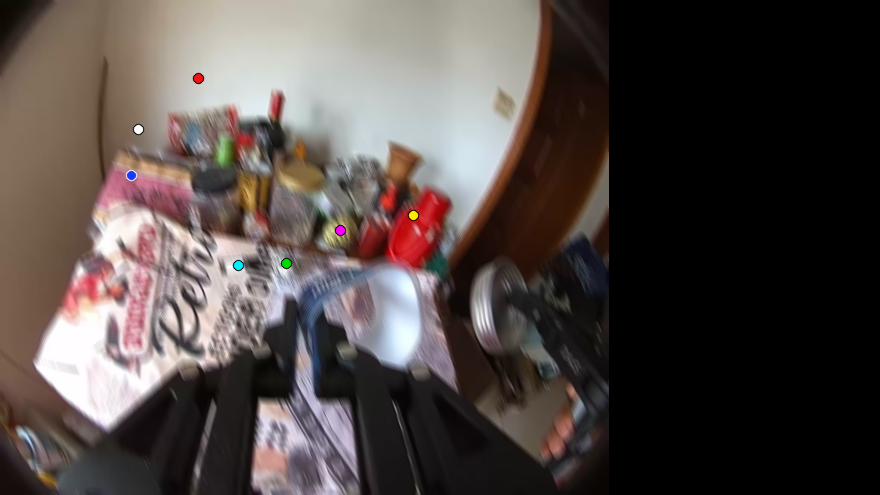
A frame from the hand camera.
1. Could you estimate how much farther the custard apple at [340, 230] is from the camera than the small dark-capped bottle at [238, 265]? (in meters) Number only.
0.072
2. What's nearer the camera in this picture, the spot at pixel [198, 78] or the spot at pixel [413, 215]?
spot at pixel [413, 215]
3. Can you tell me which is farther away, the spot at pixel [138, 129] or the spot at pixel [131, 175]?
spot at pixel [138, 129]
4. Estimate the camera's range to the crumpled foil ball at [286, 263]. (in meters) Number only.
0.410
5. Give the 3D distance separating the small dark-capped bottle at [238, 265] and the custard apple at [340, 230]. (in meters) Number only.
0.219
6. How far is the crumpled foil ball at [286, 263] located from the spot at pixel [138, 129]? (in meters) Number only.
0.757
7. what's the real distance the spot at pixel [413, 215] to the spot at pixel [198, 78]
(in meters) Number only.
0.706
